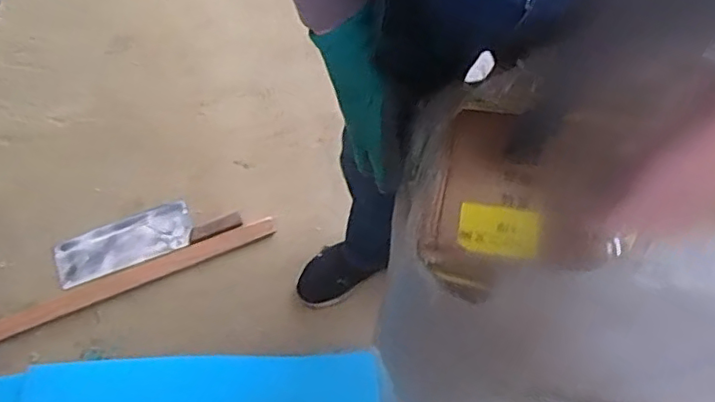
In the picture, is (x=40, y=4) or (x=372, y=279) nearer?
(x=372, y=279)

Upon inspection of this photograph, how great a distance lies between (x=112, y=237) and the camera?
48.05 inches

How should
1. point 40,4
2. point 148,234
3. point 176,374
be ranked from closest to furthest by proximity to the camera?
point 176,374 → point 148,234 → point 40,4

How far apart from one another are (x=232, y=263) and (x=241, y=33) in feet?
1.77

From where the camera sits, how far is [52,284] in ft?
3.99

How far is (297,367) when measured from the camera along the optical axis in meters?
1.11

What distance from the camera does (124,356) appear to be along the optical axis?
1135 mm

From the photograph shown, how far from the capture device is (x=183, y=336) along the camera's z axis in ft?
3.80

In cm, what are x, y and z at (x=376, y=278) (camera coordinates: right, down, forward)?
(3.6, 15.9, 117.1)

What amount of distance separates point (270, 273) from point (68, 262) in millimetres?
431

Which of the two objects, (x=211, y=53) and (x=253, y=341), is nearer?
(x=253, y=341)

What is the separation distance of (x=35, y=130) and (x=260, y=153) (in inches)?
20.01

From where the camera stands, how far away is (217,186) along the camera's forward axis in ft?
4.16

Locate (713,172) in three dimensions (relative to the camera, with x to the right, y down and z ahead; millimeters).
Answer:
(234, -18, 395)

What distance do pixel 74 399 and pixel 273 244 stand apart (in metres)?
0.49

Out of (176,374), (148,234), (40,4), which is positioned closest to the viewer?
(176,374)

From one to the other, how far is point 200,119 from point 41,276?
19.11 inches

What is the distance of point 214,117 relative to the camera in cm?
129.6

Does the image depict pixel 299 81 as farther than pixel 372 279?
Yes

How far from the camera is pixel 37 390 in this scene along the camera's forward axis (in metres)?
1.08

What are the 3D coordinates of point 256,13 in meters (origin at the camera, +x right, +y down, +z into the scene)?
(-0.239, -0.437, 1.349)

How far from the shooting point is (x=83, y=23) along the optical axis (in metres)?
1.38

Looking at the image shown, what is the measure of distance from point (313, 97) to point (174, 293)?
52.6cm
